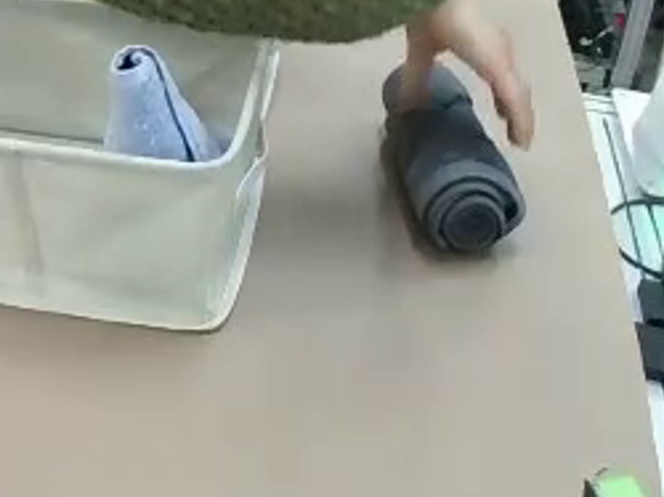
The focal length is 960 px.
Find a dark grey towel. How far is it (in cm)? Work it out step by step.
Pixel: (460, 184)
Edge pixels: (396, 182), (486, 137)
Apparent span = sqrt((486 - 396)^2 + (182 - 137)^2) = 101 px
Actual span: about 8.1 cm
Distance = focal length * actual span / apparent span = 960 * 8.1 / 101 = 77.0 cm
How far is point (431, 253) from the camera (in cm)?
74.7
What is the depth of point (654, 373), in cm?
84.2
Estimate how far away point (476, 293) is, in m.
0.713
